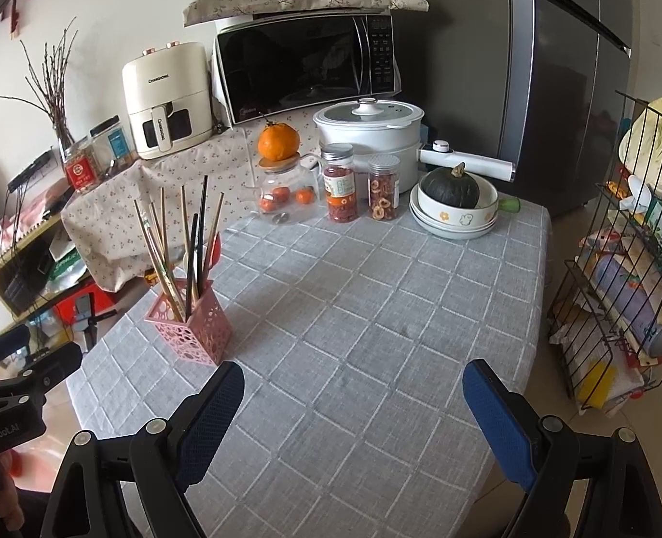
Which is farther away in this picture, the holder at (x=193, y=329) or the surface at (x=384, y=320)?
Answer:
The surface at (x=384, y=320)
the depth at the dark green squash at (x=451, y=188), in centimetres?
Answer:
45.3 centimetres
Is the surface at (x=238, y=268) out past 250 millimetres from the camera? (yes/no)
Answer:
Yes
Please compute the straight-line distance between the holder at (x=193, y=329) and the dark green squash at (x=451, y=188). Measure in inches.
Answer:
17.2 inches
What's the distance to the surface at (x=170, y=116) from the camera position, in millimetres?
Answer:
590 millimetres
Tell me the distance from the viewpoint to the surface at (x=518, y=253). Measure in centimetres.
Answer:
45.7 centimetres
